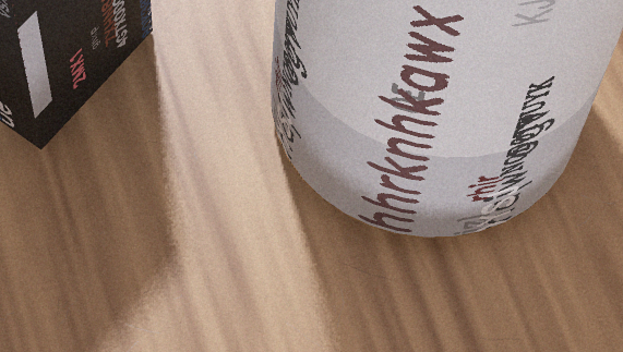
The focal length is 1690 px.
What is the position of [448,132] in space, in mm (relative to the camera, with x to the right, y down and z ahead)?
(28, -9, 342)

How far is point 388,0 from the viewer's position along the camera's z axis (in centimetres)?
30.7

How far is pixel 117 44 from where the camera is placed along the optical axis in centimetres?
39.9

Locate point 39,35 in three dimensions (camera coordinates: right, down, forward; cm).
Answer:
(-5.8, -3.0, 36.0)

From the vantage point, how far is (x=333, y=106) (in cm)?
35.2

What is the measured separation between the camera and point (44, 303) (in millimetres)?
380

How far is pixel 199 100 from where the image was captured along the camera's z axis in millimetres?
406

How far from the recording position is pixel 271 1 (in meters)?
0.42

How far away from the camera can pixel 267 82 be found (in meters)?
0.41

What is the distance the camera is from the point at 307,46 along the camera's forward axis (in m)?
0.34

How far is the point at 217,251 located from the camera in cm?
38.8

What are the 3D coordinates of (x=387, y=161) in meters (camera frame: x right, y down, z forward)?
(0.016, -0.003, 0.359)
